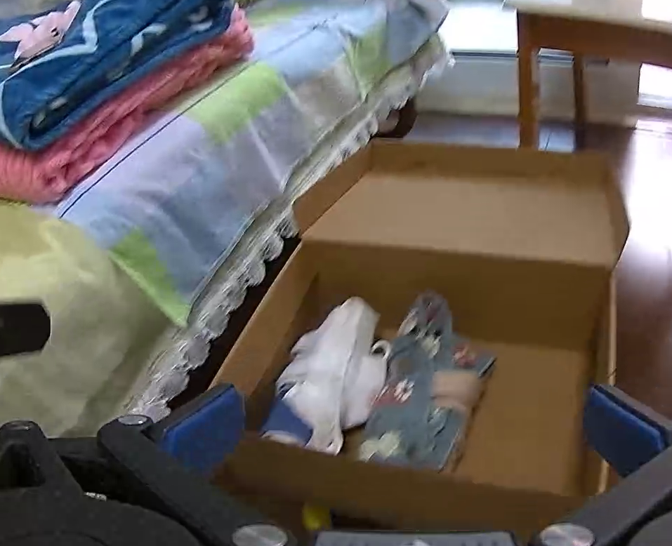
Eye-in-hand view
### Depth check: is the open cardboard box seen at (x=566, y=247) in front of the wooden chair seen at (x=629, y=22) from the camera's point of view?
Yes

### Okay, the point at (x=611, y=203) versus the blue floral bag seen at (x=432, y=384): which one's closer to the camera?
The blue floral bag seen at (x=432, y=384)

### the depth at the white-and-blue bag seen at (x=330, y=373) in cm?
48.2 cm

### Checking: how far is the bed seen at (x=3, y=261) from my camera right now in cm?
46.5 cm

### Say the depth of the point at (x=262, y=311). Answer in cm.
49.4 cm

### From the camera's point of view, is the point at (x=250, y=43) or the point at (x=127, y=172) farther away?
The point at (x=250, y=43)

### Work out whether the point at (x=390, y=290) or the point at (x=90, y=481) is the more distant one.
The point at (x=390, y=290)

